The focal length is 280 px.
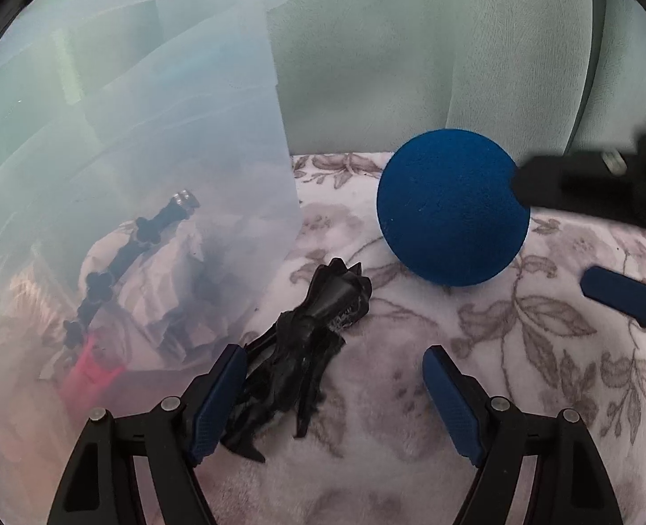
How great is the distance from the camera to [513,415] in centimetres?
5.7

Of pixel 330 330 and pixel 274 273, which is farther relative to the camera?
pixel 274 273

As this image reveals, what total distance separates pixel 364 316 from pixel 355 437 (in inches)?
2.39

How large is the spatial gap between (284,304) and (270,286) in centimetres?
1.7

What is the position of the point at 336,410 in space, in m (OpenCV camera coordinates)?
(0.005, 0.064, 0.107)

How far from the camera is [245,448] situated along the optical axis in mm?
94

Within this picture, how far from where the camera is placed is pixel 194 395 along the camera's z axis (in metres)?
0.073

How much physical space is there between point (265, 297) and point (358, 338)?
0.061 meters

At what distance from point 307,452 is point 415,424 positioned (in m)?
0.047

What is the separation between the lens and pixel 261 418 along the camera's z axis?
0.307ft

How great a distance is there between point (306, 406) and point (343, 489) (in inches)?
1.58

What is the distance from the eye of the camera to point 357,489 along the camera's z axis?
8.1 cm

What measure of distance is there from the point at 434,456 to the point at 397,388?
1.43 inches

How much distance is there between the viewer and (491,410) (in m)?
0.063

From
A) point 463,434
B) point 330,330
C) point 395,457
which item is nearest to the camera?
point 463,434

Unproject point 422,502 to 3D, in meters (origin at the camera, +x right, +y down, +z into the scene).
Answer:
(0.039, 0.094, 0.071)

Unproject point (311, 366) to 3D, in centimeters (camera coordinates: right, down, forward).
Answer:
(-0.5, 4.3, 10.8)

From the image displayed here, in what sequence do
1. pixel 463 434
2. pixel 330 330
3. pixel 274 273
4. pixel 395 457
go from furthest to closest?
pixel 274 273, pixel 330 330, pixel 395 457, pixel 463 434

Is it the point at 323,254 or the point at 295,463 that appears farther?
the point at 323,254

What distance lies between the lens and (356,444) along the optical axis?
0.095 meters

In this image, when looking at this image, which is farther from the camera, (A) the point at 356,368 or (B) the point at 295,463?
(A) the point at 356,368

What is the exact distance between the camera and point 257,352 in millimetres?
117

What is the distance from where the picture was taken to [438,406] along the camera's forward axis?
0.087 metres
